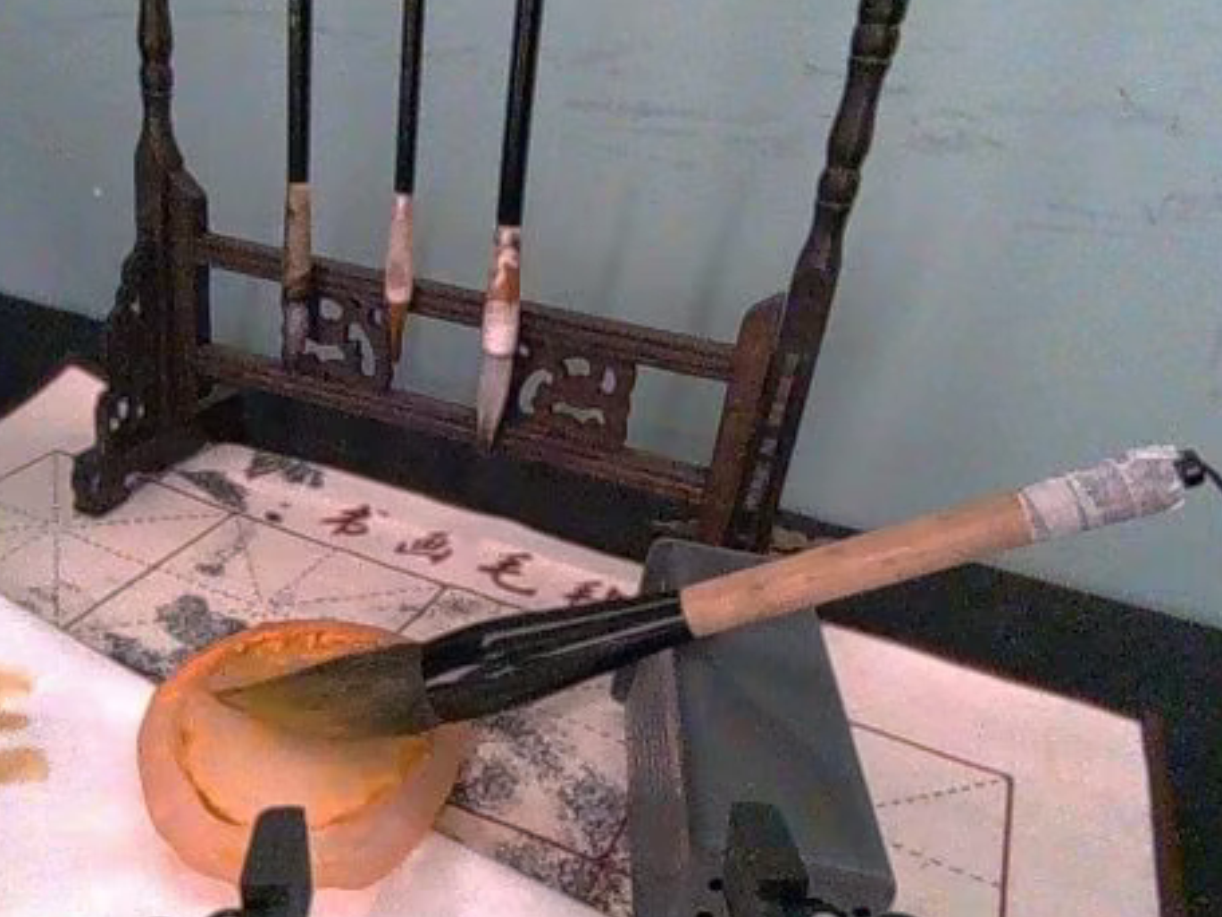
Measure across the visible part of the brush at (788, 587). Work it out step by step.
True span ≈ 23.8 cm
Edges: (271, 722), (1205, 479)
Span in pixels = sqrt((1205 - 271)^2 + (722 - 479)^2) = 965 px
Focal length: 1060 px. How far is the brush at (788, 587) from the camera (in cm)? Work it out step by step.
Distance from the camera = focal length * true span / span in pixels = 1060 * 23.8 / 965 = 26.1 cm
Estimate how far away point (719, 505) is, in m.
0.36
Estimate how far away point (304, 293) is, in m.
0.39
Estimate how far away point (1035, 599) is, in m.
0.43
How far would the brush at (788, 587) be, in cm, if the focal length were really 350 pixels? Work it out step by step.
Distance from the camera = focal length * true span / span in pixels = 350 * 23.8 / 965 = 8.6 cm
